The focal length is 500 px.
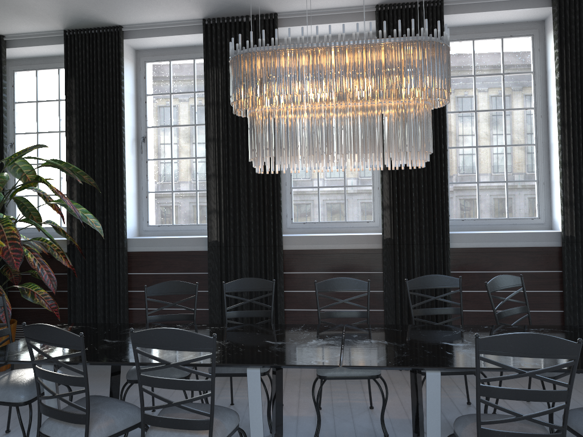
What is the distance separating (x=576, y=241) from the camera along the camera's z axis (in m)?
4.34

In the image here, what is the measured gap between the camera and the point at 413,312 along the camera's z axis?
12.1ft

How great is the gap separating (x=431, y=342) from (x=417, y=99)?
1.35 metres

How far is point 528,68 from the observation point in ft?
15.8

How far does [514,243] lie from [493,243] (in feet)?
0.60

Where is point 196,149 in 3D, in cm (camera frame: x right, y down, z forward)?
(-99, -51, 526)

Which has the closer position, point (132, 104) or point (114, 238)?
point (114, 238)

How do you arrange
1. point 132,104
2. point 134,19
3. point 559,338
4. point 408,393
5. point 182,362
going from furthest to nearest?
point 132,104 → point 134,19 → point 408,393 → point 182,362 → point 559,338

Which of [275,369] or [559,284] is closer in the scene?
[275,369]

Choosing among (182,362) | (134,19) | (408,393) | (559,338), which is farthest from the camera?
(134,19)

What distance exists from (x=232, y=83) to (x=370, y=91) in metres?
0.79

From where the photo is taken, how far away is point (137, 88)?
17.6 ft

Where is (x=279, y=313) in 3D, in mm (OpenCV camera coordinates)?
(-109, 1070, 4694)

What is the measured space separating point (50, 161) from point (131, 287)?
148cm

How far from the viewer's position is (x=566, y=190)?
14.3ft

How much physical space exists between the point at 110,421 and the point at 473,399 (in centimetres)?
265

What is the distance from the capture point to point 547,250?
4421 millimetres

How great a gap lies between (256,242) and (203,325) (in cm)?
144

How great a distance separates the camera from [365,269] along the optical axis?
4.65 m

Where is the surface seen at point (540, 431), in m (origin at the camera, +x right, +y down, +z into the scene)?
(1.10, 1.03, 2.24)

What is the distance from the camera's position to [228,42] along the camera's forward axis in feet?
15.7

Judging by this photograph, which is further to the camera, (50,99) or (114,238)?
(50,99)

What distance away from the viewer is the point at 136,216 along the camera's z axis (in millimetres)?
5295
